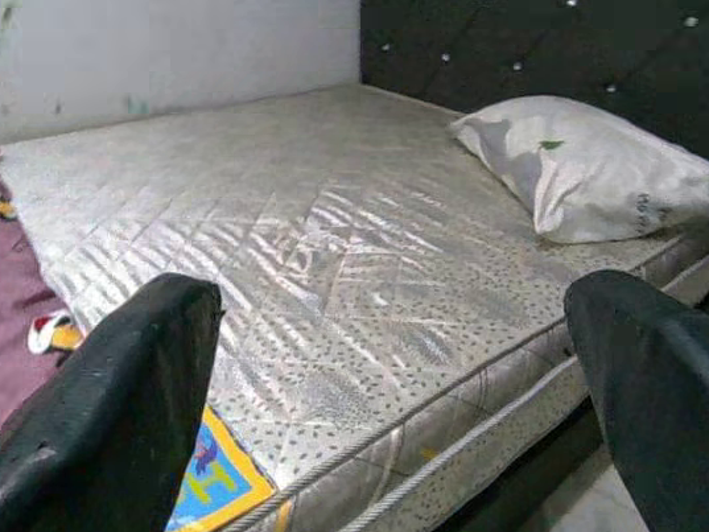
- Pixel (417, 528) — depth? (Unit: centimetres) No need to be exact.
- 64 cm
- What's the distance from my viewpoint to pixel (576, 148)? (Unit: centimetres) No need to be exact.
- 96 cm
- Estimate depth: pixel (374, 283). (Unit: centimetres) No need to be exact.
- 82 cm
